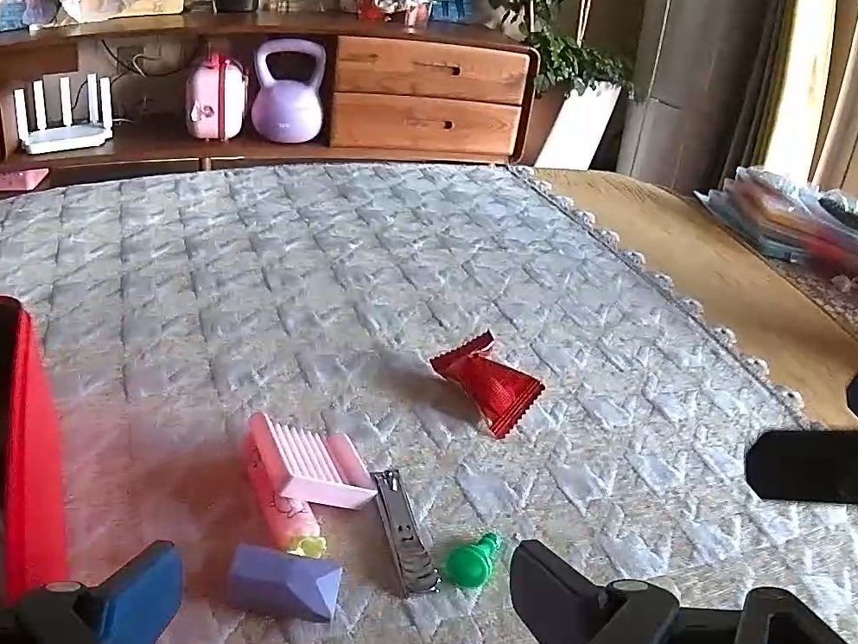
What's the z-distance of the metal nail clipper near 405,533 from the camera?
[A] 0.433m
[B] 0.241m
B
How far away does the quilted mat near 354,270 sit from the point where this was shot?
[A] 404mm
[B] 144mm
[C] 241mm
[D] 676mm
A
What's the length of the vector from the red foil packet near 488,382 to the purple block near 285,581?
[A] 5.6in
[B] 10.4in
A
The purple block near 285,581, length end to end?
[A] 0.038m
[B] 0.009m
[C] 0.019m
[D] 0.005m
A
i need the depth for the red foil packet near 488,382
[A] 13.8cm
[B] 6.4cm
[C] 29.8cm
C
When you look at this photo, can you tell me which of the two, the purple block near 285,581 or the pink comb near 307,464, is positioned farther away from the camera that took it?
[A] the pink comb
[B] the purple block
A
